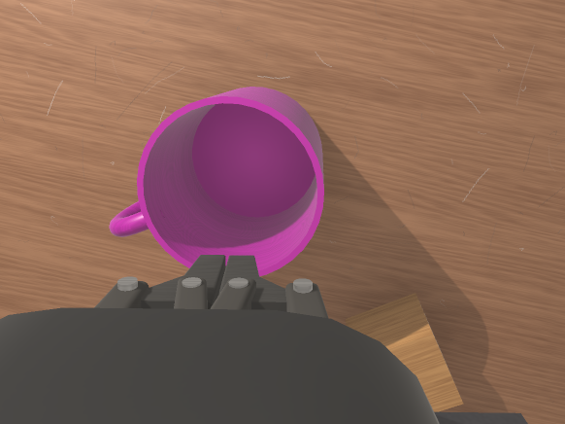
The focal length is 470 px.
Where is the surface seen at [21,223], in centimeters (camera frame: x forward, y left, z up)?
(33.3, 18.4, -0.8)

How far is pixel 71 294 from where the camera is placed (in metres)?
0.35

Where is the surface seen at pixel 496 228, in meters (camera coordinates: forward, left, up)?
(0.309, -0.139, -0.010)

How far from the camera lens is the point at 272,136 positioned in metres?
0.30

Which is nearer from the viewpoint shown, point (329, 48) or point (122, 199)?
point (329, 48)

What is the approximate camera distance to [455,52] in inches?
11.01

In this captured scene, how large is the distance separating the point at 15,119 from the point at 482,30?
298mm

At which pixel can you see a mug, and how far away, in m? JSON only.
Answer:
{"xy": [231, 180], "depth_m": 0.309}

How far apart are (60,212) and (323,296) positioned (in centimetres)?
19.2

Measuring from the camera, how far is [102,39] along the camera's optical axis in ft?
0.96

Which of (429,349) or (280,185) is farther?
(280,185)

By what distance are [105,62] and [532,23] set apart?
25.6 centimetres

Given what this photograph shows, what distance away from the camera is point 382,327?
30.7 centimetres

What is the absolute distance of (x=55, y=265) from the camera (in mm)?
341

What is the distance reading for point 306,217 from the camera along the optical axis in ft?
0.82

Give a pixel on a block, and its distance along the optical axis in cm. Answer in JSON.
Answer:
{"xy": [411, 346], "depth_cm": 28.1}

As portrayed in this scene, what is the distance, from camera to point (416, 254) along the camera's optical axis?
0.32 m

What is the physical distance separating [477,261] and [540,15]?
15.3 centimetres
